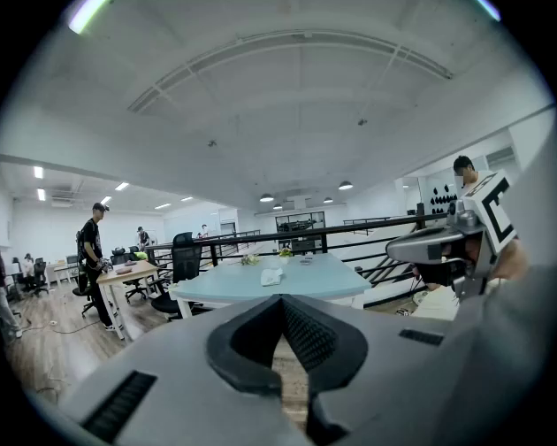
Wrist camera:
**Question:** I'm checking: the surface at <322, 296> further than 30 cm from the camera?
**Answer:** yep

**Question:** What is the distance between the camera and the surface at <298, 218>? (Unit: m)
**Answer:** 7.622

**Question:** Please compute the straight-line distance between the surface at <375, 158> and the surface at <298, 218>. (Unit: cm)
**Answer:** 489.3

